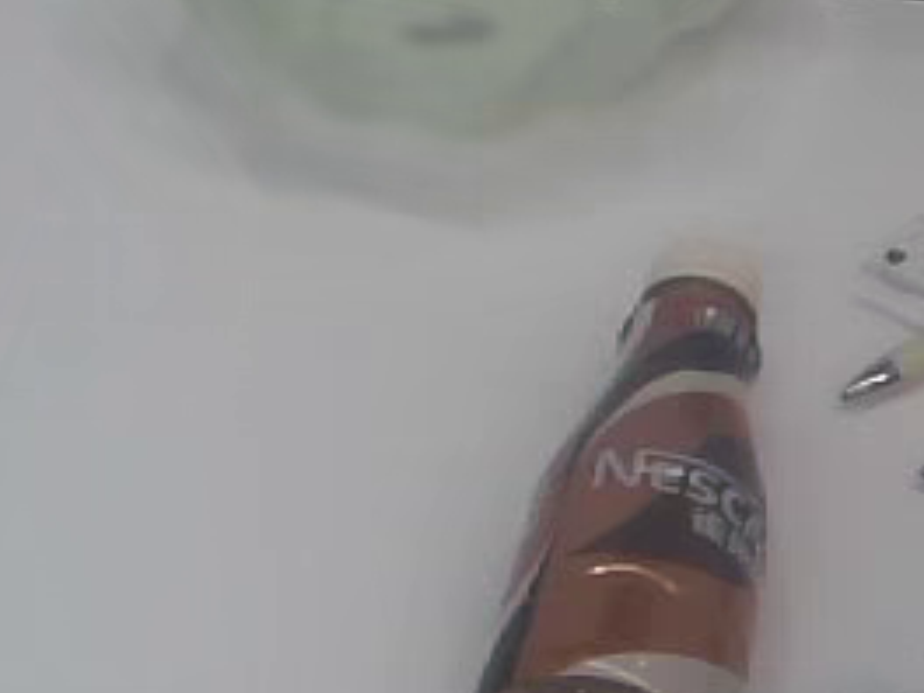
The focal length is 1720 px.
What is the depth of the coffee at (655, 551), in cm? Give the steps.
Real size ≈ 5.4 cm
Opposite edges: (526, 533), (761, 567)
Size in the image = √((761 − 526)² + (567 − 533)²) = 237 px
Depth = focal length × real size / size in the image = 1720 × 5.4 / 237 = 39.2 cm
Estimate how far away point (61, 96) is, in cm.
57.4
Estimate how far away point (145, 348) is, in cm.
49.9
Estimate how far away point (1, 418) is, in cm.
48.3
